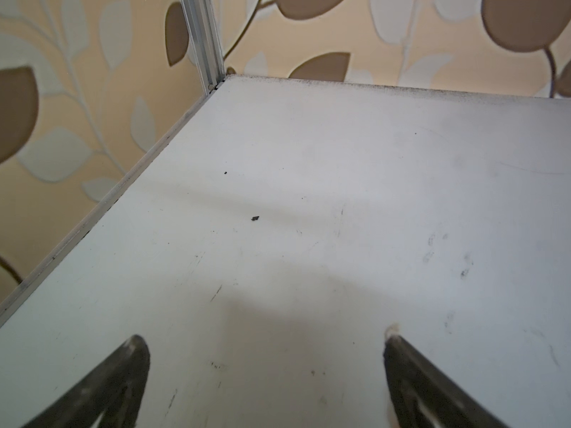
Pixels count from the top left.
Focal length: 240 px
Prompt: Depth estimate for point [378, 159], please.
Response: approximately 0.266 m

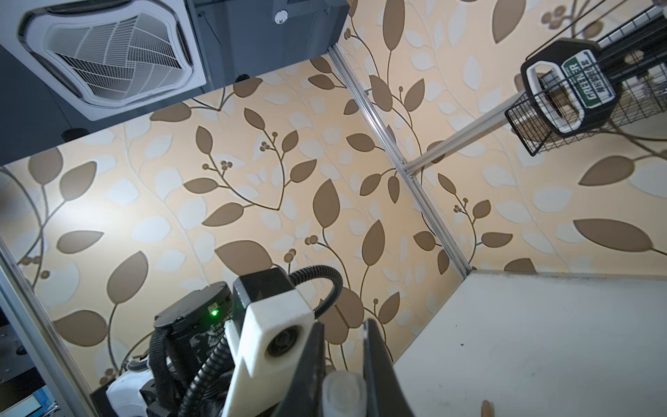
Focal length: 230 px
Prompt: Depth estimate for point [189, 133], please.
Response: approximately 0.674 m

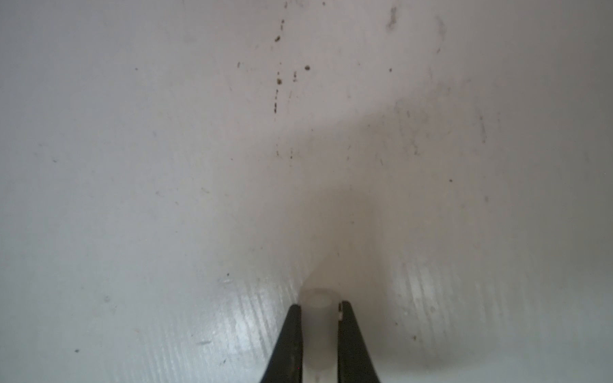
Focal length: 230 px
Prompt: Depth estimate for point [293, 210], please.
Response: approximately 0.096 m

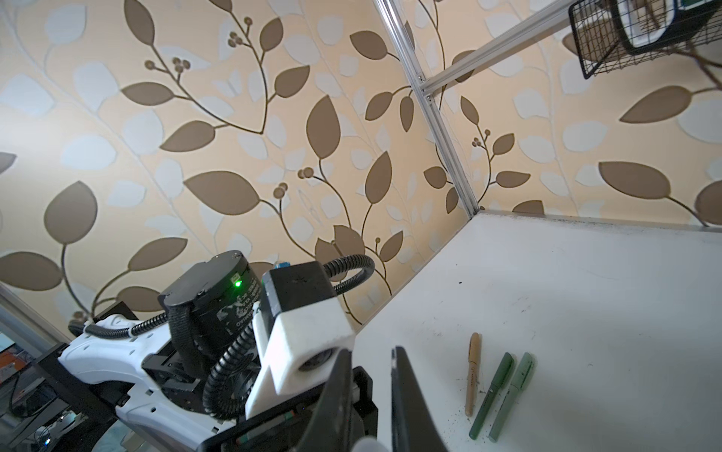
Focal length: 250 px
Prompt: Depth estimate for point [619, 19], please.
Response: approximately 0.289 m

